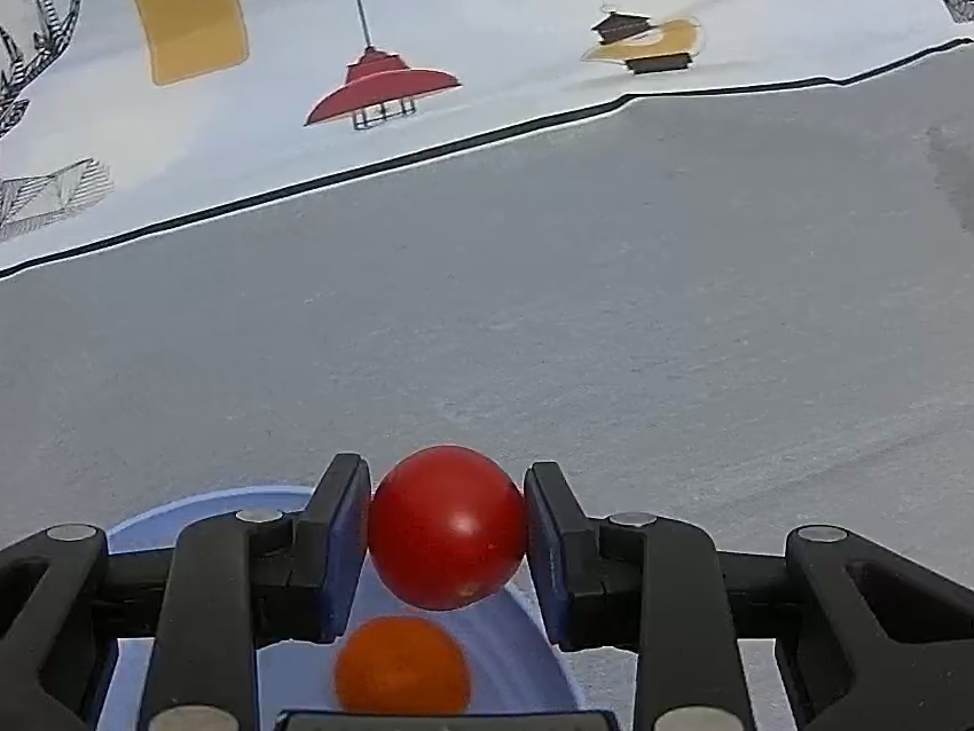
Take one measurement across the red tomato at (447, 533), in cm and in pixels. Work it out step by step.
Physical size ≈ 2.6 cm
Edges: (447, 446), (447, 610)
Size in the image = 610 - 446 = 164 px
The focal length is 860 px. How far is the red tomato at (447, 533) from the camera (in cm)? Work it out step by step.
Distance from the camera = focal length × physical size / size in the image = 860 × 2.6 / 164 = 13.6 cm
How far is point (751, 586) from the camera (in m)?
0.085
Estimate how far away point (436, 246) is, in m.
0.356
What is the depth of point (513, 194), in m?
0.369
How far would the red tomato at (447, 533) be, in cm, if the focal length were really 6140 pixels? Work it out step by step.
Distance from the camera = focal length × physical size / size in the image = 6140 × 2.6 / 164 = 97.3 cm
